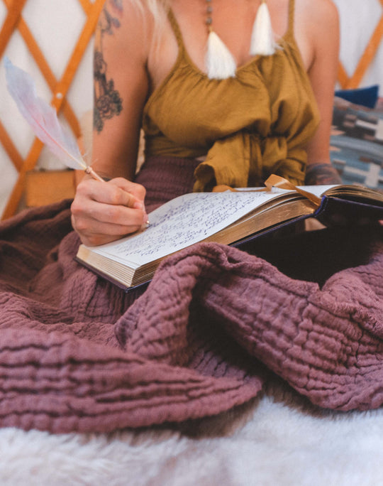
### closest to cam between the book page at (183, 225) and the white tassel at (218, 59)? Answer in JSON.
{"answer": "book page"}

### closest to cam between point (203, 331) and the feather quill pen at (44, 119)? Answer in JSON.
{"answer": "point (203, 331)"}

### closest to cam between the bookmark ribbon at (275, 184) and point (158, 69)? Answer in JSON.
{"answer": "bookmark ribbon at (275, 184)"}

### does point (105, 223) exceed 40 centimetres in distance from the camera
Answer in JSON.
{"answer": true}

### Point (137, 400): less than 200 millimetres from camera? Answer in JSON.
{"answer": false}

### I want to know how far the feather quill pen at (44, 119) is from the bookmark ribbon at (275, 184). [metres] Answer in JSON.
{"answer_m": 0.343}

